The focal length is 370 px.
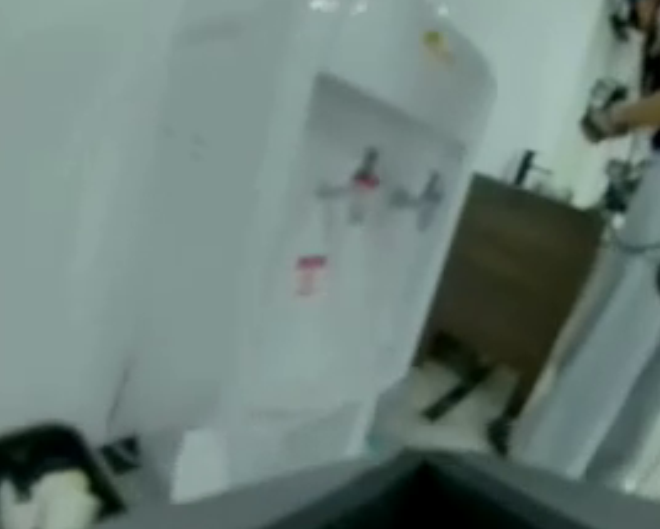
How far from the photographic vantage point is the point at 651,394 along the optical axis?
0.749 metres

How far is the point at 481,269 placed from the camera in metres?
1.088

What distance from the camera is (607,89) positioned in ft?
2.371

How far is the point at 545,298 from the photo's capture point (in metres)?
0.949

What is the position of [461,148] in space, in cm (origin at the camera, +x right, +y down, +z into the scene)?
(15.5, -14.2, 41.7)

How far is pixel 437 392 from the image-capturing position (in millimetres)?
1157

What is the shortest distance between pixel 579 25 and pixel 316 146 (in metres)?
1.720

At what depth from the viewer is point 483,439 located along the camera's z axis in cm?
96.8

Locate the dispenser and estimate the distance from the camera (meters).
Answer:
(321,230), 0.360 meters

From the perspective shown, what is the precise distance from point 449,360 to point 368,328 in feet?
3.396

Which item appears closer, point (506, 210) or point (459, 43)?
point (459, 43)

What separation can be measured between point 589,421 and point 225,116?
36.55 inches

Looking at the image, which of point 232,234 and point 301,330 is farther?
point 301,330

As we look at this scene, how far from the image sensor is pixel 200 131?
319 mm

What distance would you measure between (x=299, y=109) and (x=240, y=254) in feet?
0.377

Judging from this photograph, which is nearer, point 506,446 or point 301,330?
point 301,330

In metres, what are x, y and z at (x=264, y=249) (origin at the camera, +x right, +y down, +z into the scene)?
(-0.051, -0.011, 0.293)

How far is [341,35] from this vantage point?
25.1cm
